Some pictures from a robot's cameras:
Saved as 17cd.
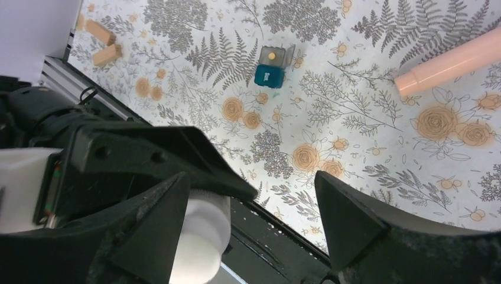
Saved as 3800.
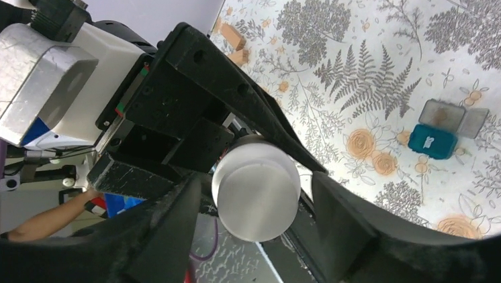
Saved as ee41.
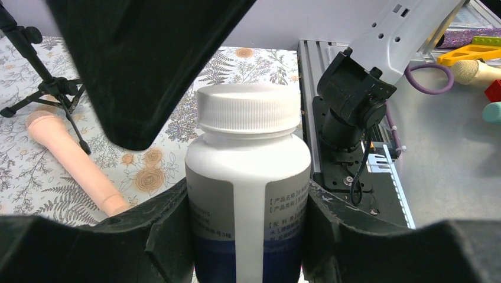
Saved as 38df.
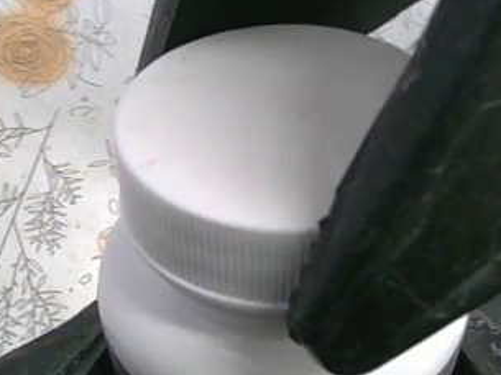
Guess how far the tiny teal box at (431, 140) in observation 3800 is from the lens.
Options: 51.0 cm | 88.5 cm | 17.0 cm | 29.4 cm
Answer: 29.4 cm
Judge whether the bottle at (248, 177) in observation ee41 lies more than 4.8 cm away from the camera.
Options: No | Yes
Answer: Yes
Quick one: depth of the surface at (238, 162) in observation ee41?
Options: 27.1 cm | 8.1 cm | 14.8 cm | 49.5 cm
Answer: 8.1 cm
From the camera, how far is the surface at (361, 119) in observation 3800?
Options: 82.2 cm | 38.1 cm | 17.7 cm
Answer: 38.1 cm
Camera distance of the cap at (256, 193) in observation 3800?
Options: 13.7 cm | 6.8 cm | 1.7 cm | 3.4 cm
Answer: 13.7 cm
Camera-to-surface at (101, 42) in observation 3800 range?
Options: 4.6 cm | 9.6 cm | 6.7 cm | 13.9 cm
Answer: 13.9 cm
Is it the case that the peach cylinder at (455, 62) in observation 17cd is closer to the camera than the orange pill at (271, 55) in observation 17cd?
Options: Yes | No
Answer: Yes
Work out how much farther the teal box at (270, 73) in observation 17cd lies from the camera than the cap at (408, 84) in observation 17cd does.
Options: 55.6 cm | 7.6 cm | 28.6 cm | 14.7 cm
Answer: 7.6 cm
